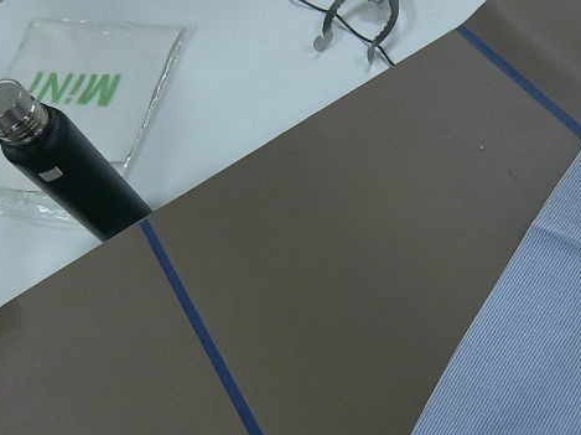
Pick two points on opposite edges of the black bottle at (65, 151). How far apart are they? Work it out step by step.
Physical size ≈ 6.6 cm
Opposite edges: (35, 182), (82, 135)
Apparent size = sqrt((82 - 35)^2 + (182 - 135)^2) = 66 px
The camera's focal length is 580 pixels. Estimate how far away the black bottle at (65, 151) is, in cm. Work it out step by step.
Distance = focal length * physical size / apparent size = 580 * 6.6 / 66 = 58.0 cm
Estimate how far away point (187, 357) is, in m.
0.52
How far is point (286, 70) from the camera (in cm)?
79.2
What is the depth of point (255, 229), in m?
0.56
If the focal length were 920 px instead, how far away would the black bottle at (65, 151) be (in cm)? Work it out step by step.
Distance = focal length * physical size / apparent size = 920 * 6.6 / 66 = 92.0 cm
